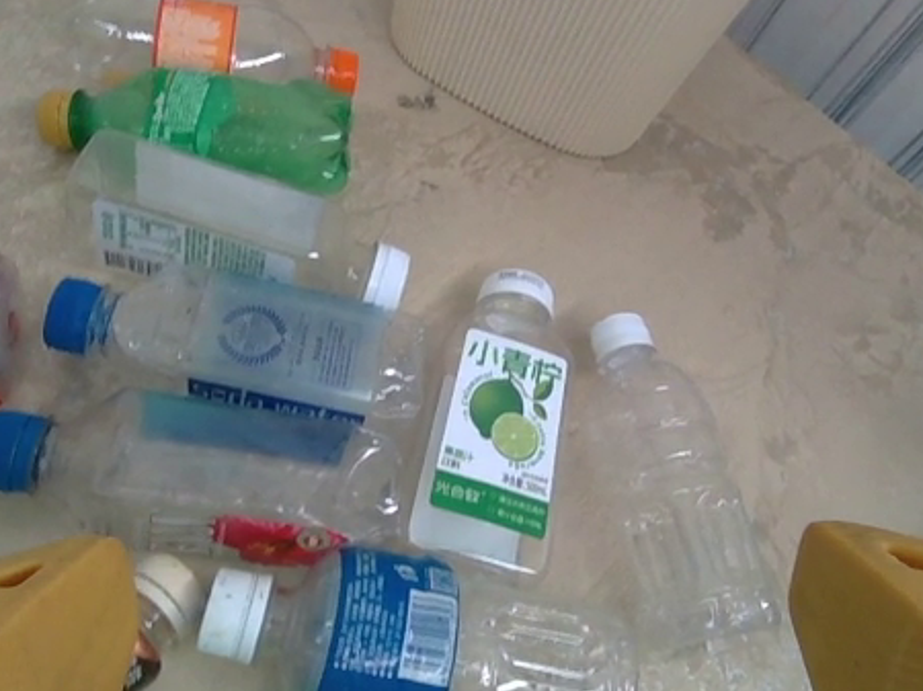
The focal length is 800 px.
Operator: I'm trying to figure out the layout here. Is the white-capped bottle located at (x=483, y=507) on the left or the right of the green bottle located at (x=282, y=132) in the photo?
A. right
B. left
Robot: A
Operator: gripper goes 200 mm forward, fingertips short of the green bottle located at (x=282, y=132)?
A. No
B. Yes
Robot: B
Operator: The green bottle located at (x=282, y=132) doesn't move. Which direction in the frame, up or down, does the white-capped bottle located at (x=483, y=507) have to travel to reach it?
A. down
B. up
Robot: B
Operator: Would advancing the gripper 110 mm along its pointing direction leave the fingertips short of the point level with the white-capped bottle located at (x=483, y=507)?
A. No
B. Yes
Robot: B
